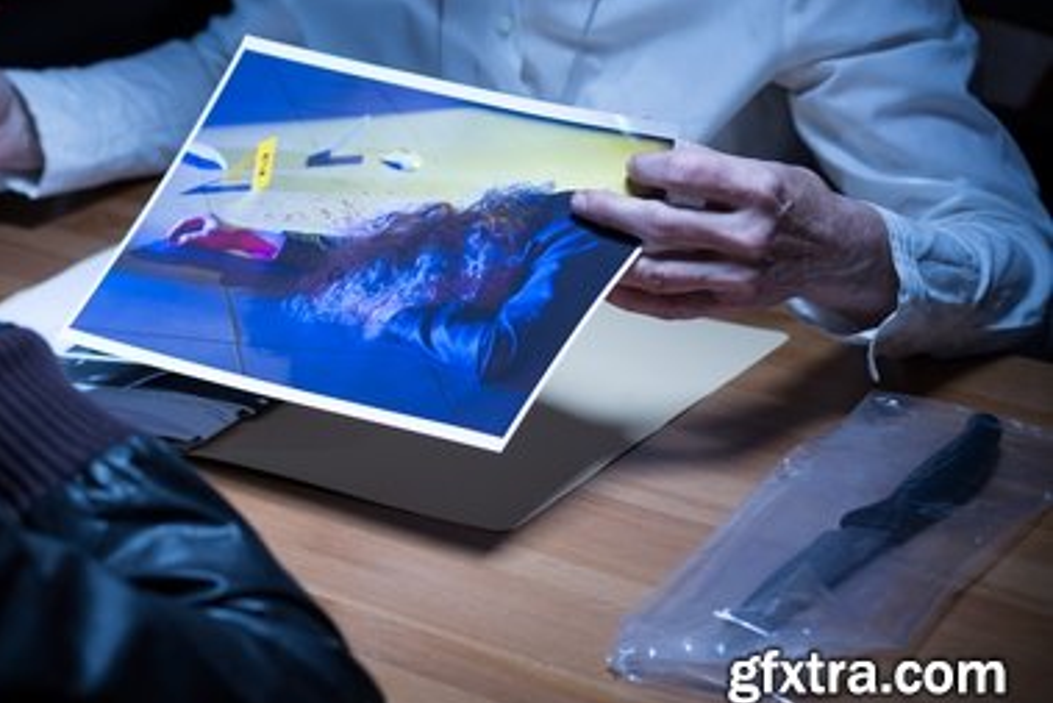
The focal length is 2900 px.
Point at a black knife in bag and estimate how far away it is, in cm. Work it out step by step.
Location: (876, 529)
Opposite edges: (737, 623), (998, 437)
Apparent span = √((998 - 737)² + (623 - 437)²) = 320 px
Physical span ≈ 18.0 cm
Depth = focal length × physical span / apparent span = 2900 × 18.0 / 320 = 163.1 cm
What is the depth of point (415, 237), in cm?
173.7
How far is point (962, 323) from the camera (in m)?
1.846
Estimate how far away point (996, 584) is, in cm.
159.7
